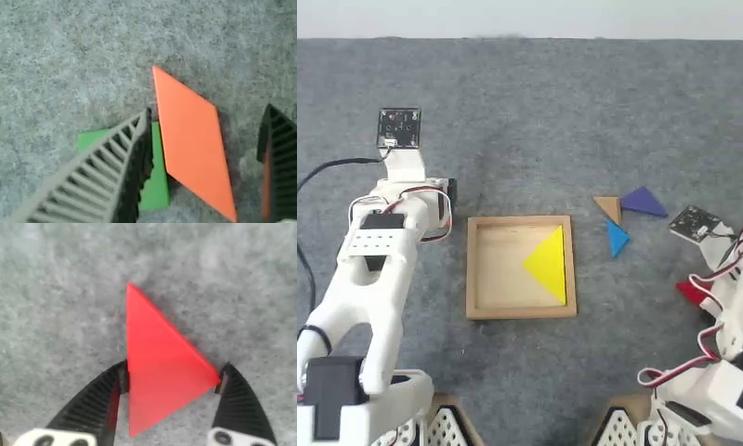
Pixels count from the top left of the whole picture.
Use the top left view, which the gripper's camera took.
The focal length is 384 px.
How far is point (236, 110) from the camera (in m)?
0.177
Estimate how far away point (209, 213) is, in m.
0.165
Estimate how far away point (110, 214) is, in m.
0.085
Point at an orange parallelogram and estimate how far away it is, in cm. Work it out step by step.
Position in the image: (192, 141)
Edge pixels: (163, 150), (223, 139)
Size in the image = √((223 - 163)² + (150 - 139)²) = 61 px
Physical size ≈ 2.6 cm
Depth = focal length · physical size / size in the image = 384 · 2.6 / 61 = 16.4 cm
